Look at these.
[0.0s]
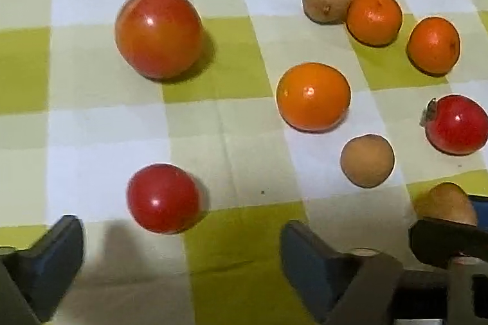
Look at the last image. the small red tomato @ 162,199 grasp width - 3.1 cm
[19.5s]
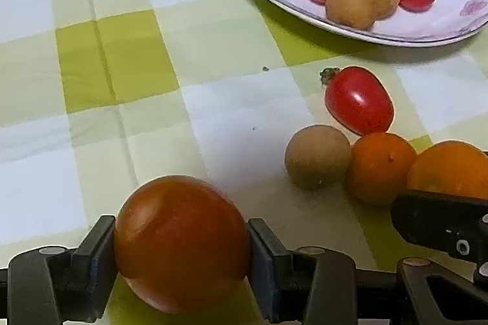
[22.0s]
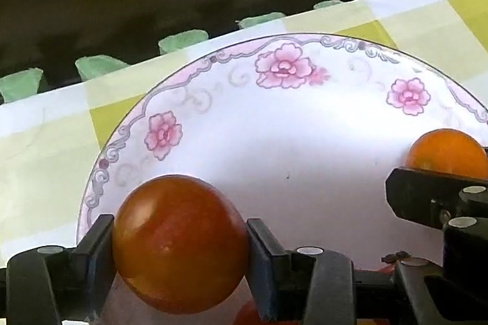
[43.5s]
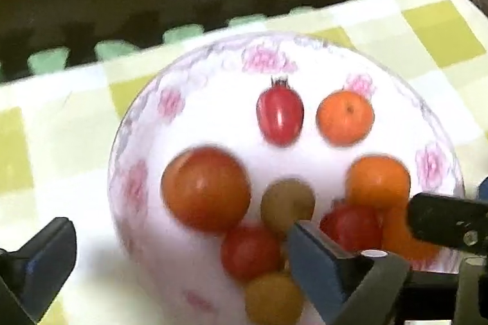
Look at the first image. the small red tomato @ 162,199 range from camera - 18.1 cm
